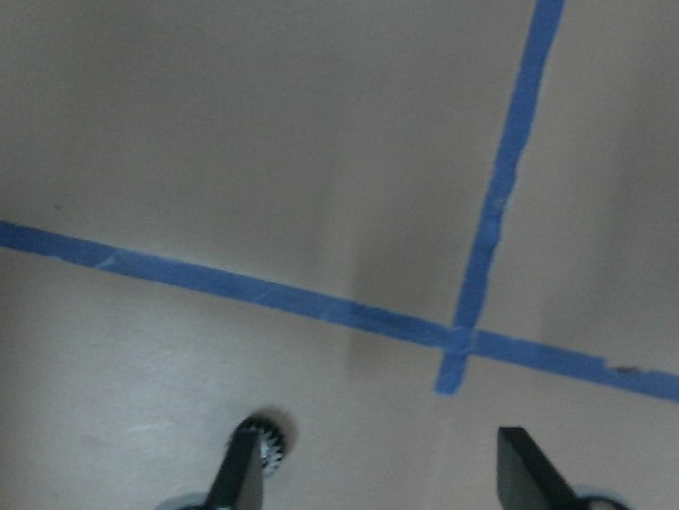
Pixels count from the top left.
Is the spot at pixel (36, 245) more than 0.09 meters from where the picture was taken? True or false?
true
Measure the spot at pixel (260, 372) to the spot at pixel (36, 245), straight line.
0.108 meters
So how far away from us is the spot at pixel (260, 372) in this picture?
0.221 meters
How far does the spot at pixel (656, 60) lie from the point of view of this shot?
0.207 meters
